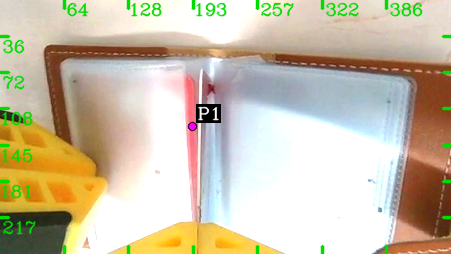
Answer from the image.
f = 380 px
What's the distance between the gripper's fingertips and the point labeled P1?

about 5.7cm

